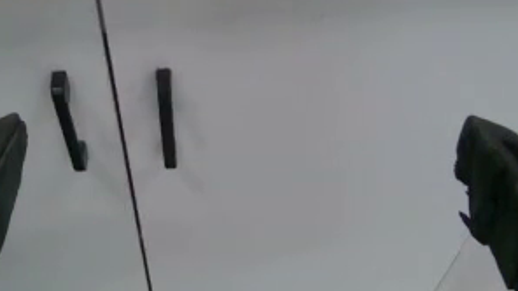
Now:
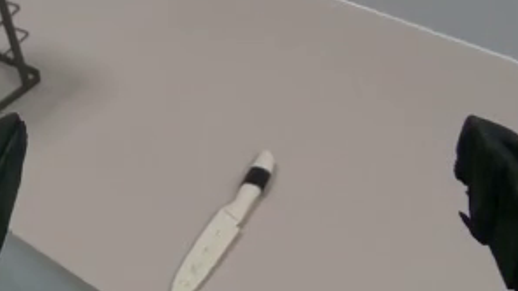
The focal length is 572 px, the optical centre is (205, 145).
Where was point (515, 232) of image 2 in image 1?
on the gripper
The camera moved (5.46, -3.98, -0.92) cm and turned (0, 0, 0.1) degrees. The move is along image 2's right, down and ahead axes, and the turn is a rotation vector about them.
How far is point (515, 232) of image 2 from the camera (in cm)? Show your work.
Same point in image 1: it moves with the camera, so can't triangulate
Estimated depth ~ 10.1 cm
